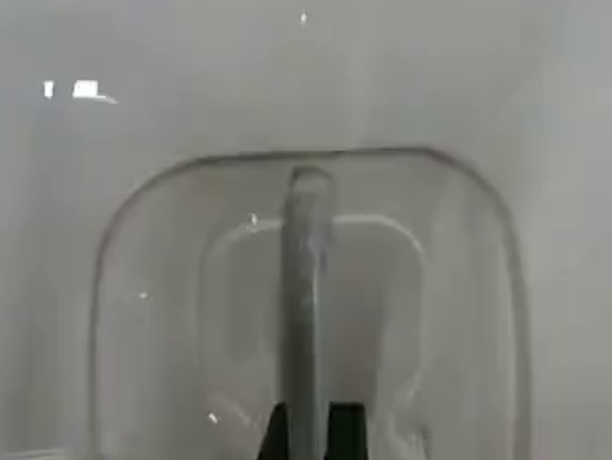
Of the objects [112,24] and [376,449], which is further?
[376,449]

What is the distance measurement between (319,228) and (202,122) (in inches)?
1.26

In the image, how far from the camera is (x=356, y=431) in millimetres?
139

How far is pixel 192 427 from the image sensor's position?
0.17 metres

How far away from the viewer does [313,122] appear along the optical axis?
15.4 cm

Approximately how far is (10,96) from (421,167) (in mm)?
83

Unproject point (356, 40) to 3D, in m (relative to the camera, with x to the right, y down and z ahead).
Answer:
(0.010, -0.038, 0.150)

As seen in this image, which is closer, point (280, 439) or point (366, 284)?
point (280, 439)

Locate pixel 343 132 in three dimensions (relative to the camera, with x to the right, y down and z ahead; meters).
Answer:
(0.008, -0.020, 0.155)

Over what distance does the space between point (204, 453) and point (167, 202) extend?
0.181ft

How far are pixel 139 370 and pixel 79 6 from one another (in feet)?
0.25

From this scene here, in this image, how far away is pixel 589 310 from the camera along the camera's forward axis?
166mm

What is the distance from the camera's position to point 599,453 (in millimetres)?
172

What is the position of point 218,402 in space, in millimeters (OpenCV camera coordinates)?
(-18, 36, 166)

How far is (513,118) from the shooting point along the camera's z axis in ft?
0.52

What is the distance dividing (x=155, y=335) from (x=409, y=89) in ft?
0.24

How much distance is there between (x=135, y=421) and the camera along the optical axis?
167mm

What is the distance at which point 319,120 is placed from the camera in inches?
6.05

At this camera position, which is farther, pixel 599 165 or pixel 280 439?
pixel 599 165

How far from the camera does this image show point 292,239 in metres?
0.16

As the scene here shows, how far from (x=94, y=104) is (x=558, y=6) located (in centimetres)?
9.7
